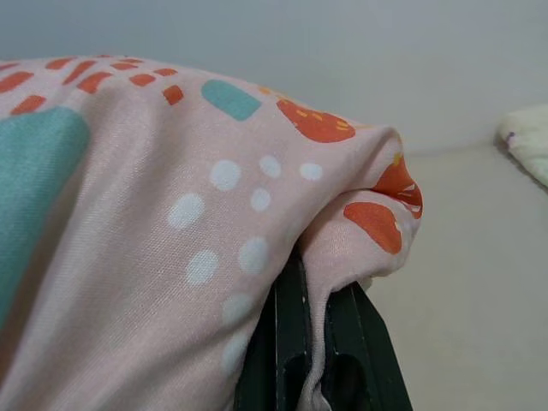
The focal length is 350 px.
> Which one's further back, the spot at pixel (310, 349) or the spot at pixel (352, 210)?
The spot at pixel (352, 210).
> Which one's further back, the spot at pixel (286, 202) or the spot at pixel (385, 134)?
The spot at pixel (385, 134).
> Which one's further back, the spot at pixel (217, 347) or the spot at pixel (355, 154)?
The spot at pixel (355, 154).
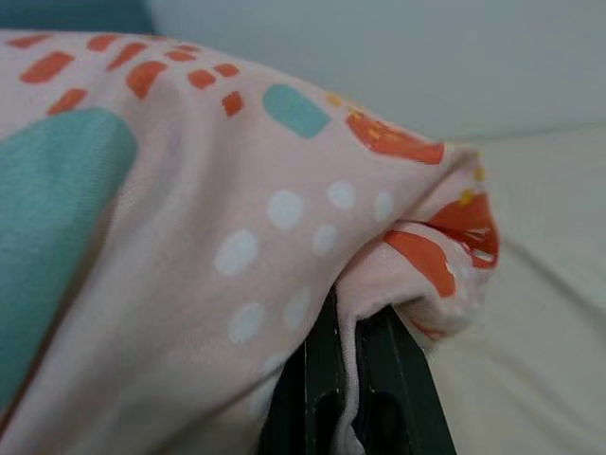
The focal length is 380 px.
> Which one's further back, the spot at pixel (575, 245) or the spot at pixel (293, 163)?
The spot at pixel (575, 245).
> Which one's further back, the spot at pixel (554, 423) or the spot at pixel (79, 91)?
The spot at pixel (554, 423).
